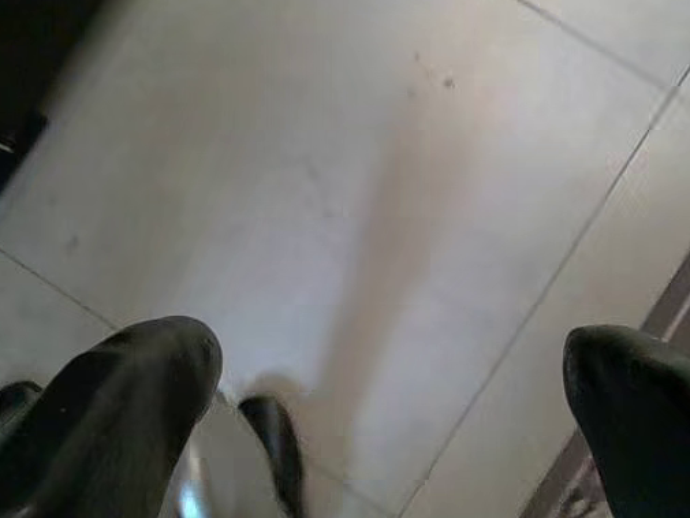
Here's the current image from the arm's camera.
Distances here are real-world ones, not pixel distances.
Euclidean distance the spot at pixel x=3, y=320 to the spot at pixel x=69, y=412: 70.6 cm
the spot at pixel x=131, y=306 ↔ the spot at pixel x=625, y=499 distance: 64.6 cm
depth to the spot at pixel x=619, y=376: 8.3 cm
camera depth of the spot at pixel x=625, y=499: 8.3 cm
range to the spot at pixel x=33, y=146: 65.4 cm
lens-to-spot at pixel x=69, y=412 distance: 6.3 cm
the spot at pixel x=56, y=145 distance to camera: 64.9 cm
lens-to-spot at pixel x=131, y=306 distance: 65.6 cm
